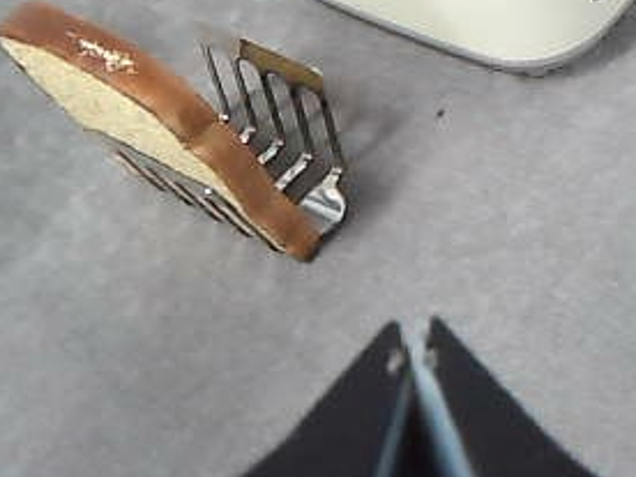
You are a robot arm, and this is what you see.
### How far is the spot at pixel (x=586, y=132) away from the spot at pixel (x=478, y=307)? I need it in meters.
~0.100 m

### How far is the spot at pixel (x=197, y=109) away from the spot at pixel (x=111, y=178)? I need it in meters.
~0.201 m

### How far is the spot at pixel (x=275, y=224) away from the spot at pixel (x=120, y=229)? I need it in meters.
~0.116 m

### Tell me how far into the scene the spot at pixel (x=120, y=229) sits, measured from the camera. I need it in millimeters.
~521 mm

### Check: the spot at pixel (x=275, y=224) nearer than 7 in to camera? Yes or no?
no

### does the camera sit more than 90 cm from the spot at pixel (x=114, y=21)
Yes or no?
no

